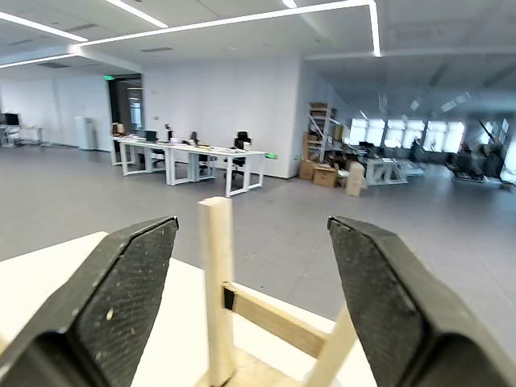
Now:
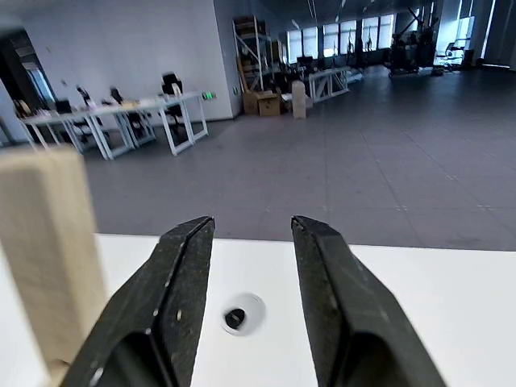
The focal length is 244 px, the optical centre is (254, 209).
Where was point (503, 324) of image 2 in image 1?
out of view
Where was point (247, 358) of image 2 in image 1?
out of view
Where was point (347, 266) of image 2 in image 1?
on the gripper
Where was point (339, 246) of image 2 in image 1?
on the gripper
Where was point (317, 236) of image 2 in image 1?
on the gripper
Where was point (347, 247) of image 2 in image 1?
on the gripper
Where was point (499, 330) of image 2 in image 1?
out of view
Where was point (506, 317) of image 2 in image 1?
out of view
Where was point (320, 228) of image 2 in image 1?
on the gripper
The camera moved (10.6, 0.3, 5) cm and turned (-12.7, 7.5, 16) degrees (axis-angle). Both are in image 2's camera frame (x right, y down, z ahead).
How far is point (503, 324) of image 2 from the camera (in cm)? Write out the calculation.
Same point in image 1: out of view, so can't triangulate
Estimated depth ~ 25.5 cm
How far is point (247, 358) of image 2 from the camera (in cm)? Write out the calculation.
Same point in image 1: out of view, so can't triangulate
Estimated depth ~ 25.8 cm
